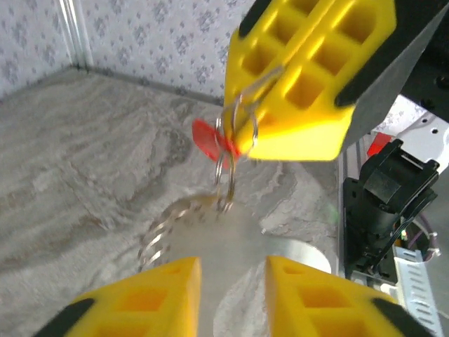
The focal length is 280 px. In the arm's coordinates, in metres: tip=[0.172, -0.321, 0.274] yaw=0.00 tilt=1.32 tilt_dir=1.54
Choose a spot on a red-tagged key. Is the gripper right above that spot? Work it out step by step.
Red-tagged key: at (206, 137)
Going straight down, the gripper lands: below the picture
Error right in the picture ≈ -0.013 m
Error up in the picture ≈ 0.033 m
Picture right, in the arm's axes = (cos(yaw), sin(yaw)) = (cos(0.00), sin(0.00)) = (1.000, 0.000)
Picture up, in the arm's axes = (-sin(yaw), cos(yaw)) = (0.000, 1.000)
Move = error right × picture right + error up × picture up = -0.013 × (1.000, 0.000) + 0.033 × (0.000, 1.000) = (-0.013, 0.033) m
Goal = tip + move = (0.172, -0.321) + (-0.013, 0.033) = (0.159, -0.288) m
Length of the move = √((-0.013)² + 0.033²) = 0.035 m
Lined up (within 0.02 m)? 0.035 ≥ 0.02, so no
